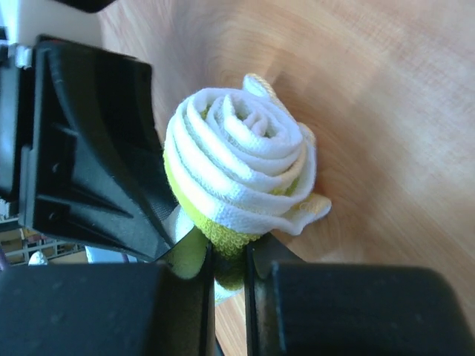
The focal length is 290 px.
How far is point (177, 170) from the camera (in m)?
0.096
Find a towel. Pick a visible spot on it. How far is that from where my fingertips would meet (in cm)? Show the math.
Where the fingertips would meet: at (232, 216), depth: about 14.9 cm
Towel: at (240, 157), depth: about 9.1 cm
Forward = object depth - fingertip depth = 9.1 - 14.9 = -5.8 cm
Right of the fingertips: about 0.3 cm
Down from the fingertips: about -2.6 cm
Total distance = sqrt(forward^2 + right^2 + down^2) = sqrt((-5.8)^2 + 0.3^2 + (-2.6)^2) = 6.4 cm
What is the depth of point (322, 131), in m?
0.124
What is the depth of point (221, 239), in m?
0.094
